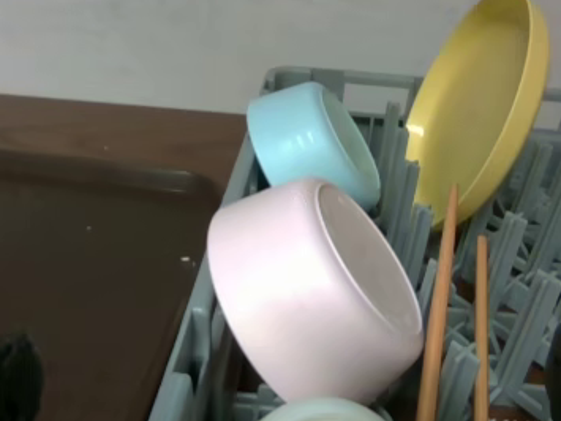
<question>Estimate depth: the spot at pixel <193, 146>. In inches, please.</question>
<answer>21.3 in</answer>
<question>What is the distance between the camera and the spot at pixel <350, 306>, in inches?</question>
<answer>7.9 in</answer>
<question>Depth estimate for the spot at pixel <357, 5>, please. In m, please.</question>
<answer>0.543 m</answer>
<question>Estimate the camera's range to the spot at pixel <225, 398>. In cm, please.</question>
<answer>25.0 cm</answer>
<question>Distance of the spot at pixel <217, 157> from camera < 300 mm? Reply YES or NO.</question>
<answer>NO</answer>
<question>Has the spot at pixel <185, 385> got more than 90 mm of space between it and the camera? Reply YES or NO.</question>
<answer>YES</answer>
